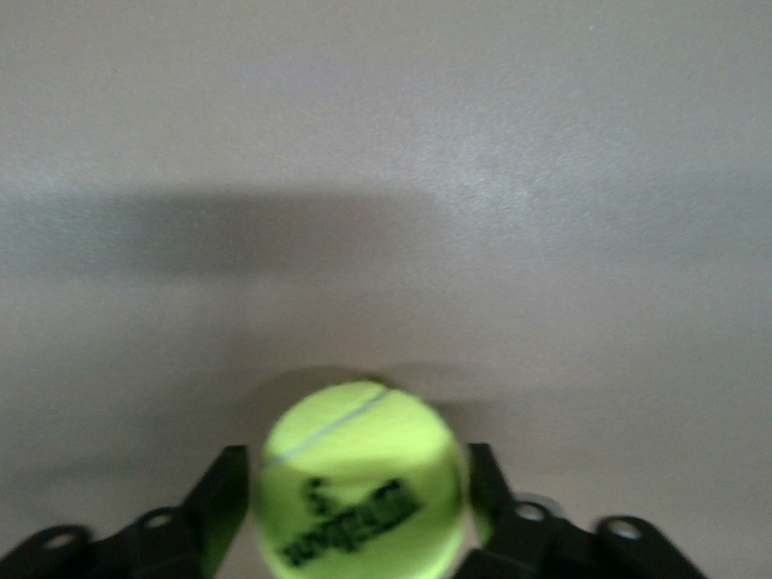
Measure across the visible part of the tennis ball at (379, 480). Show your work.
Physical size ~ 6.2 cm
Opposite edges: (256, 480), (461, 480)
Apparent size = 461 - 256 = 205 px
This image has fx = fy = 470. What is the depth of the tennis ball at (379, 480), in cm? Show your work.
Distance from the camera = focal length * physical size / apparent size = 470 * 6.2 / 205 = 14.2 cm
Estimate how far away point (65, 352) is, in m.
0.17
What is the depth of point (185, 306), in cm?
16.8
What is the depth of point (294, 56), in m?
0.15
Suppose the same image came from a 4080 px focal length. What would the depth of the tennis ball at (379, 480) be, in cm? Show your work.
Distance from the camera = focal length * physical size / apparent size = 4080 * 6.2 / 205 = 123.4 cm
